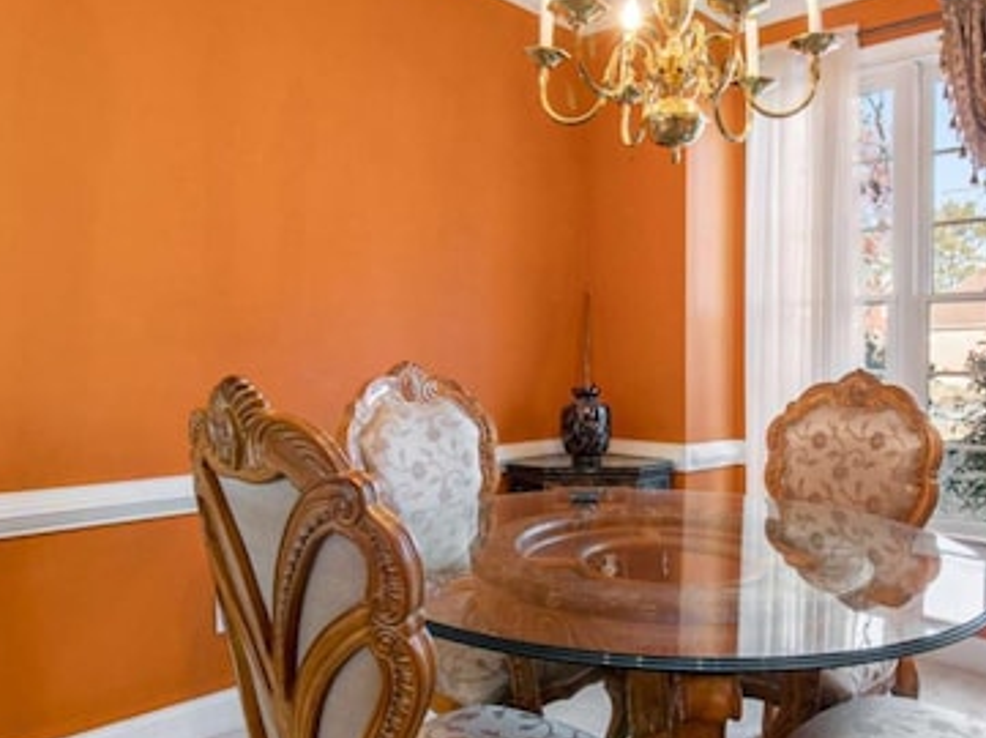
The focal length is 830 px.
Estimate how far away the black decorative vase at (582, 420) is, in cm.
339.5
